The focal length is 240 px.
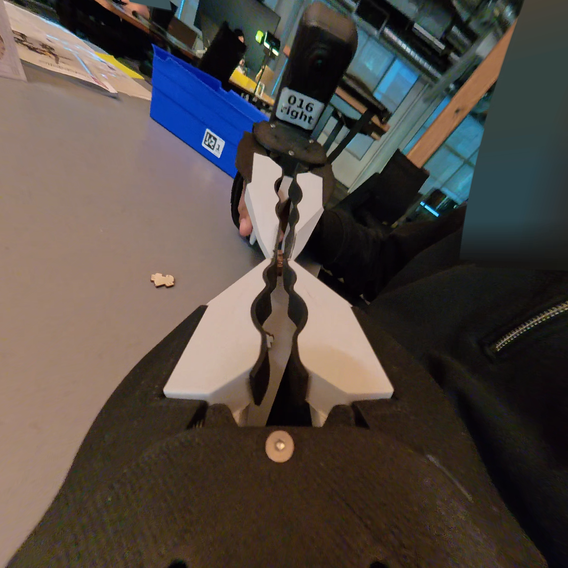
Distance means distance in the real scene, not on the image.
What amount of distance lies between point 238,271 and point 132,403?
20.1cm

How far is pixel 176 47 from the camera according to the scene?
178.0 cm

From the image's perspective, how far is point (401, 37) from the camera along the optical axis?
4.473 meters

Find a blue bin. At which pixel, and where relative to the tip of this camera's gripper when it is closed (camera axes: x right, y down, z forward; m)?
(196, 101), offset (-0.146, -0.291, 0.247)

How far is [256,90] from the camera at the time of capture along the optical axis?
3.596 m

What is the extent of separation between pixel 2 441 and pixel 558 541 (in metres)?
0.240

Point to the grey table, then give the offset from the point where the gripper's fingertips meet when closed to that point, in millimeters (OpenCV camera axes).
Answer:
[77,190], offset (-186, -70, 62)

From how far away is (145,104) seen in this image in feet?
1.574

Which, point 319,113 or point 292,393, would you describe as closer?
point 292,393

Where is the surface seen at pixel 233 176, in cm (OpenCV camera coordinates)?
(-9.4, -20.1, 44.7)

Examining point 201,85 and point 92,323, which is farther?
point 201,85

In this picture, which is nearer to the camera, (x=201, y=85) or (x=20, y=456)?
(x=20, y=456)

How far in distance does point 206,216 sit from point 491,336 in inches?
12.28

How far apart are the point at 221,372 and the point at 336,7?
22.108ft

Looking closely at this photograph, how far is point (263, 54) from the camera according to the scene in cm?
433.2

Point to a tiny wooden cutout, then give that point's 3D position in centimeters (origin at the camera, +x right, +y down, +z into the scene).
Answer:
(162, 279), at (-9.8, -0.3, 19.1)

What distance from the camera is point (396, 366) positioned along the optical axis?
0.072 m

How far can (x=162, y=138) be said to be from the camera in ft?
1.332

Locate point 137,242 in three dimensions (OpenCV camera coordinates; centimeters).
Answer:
(-12.8, -3.6, 20.9)

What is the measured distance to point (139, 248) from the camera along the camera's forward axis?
20.6 centimetres
